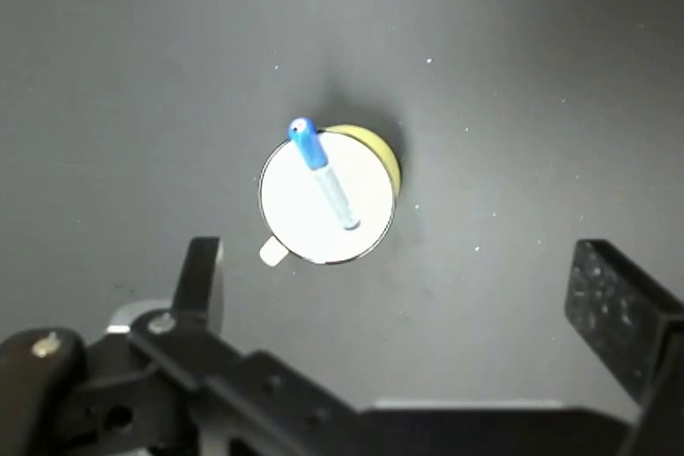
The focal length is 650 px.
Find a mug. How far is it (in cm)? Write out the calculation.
Location: (293, 213)
Edge pixels: (258, 196), (398, 193)
Apparent size = √((398 - 258)² + (196 - 193)²) = 140 px
Actual size ≈ 9.9 cm
Distance = focal length · actual size / apparent size = 650 · 9.9 / 140 = 46.0 cm
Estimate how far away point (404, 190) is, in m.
0.522
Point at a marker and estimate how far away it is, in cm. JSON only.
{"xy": [322, 171], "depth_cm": 45.0}
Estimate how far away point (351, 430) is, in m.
0.082
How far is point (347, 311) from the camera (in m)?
0.554
